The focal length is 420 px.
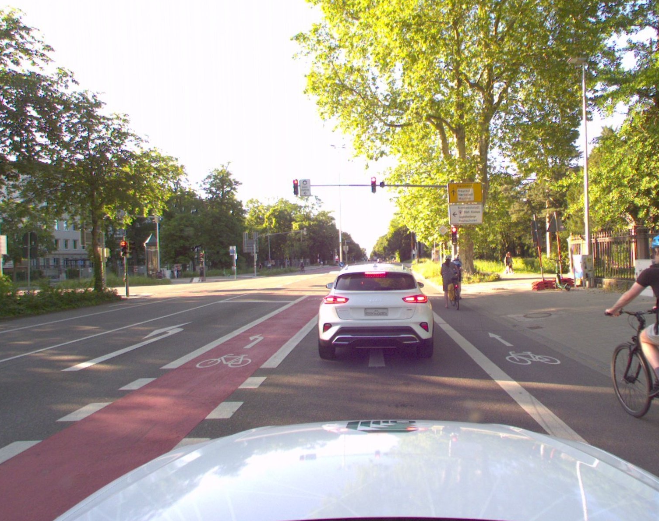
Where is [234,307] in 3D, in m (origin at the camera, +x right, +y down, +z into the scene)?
(-3.13, 1.58, 14.95)

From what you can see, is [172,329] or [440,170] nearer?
[172,329]

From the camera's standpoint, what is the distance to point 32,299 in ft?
59.0

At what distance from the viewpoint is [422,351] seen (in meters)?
6.51

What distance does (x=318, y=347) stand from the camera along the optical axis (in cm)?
770

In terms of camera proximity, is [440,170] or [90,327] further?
[440,170]

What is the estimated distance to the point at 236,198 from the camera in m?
82.0

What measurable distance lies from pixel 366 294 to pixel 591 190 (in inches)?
590

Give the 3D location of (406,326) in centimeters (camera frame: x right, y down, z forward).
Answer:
(117, 97, 623)

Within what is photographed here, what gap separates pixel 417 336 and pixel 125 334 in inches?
269

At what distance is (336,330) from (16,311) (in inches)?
606

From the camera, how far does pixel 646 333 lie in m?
3.37

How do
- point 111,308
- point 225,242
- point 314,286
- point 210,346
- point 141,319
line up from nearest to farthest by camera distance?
point 210,346 → point 141,319 → point 111,308 → point 314,286 → point 225,242

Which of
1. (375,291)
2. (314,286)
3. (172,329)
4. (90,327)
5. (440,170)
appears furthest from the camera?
(314,286)

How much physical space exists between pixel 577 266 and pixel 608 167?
13.5 feet

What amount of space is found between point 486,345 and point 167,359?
5.39m

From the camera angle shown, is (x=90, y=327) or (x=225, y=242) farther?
(x=225, y=242)

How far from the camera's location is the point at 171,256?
6221cm

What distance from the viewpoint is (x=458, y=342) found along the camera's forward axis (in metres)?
7.71

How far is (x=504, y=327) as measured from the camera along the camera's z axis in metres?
9.20

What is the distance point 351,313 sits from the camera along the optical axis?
624 centimetres

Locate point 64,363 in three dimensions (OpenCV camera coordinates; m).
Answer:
(-4.14, 1.61, 7.27)

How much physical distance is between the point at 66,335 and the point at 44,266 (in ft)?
241
